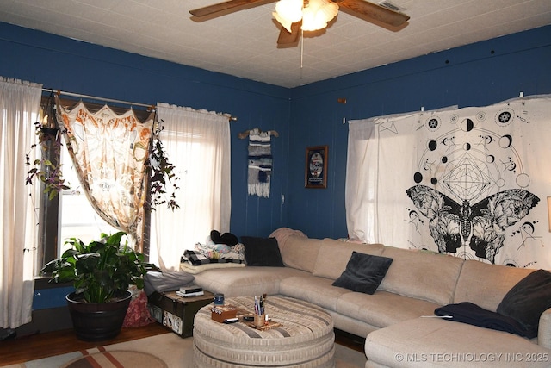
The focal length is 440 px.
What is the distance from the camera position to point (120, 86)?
4.38 meters

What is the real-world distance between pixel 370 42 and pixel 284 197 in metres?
2.45

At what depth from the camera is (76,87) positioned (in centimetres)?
412

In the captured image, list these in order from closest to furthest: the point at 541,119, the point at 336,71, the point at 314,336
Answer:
the point at 314,336 < the point at 541,119 < the point at 336,71

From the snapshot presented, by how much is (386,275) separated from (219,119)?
251cm

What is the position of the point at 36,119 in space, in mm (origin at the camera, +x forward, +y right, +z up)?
(3869, -2111, 571)

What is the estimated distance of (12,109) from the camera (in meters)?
3.71

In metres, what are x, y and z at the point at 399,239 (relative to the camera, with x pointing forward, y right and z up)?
(4.34, 1.23, -0.55)

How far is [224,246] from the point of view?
186 inches

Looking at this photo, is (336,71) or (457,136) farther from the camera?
(336,71)

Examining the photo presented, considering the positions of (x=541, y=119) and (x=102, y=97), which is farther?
(x=102, y=97)

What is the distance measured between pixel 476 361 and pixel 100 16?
3577mm

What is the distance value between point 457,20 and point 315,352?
267 centimetres

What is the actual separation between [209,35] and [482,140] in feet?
8.36

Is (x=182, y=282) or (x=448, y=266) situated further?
(x=182, y=282)

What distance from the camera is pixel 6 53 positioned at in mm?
3754

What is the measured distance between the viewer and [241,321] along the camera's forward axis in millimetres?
3041

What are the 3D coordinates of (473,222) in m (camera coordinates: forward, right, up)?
(3.81, 1.73, -0.34)

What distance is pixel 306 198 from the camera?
5.46m

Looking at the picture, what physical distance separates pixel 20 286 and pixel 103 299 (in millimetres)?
711

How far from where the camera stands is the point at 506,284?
124 inches

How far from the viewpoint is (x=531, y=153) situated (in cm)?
346

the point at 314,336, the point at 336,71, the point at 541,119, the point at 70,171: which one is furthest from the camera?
the point at 336,71
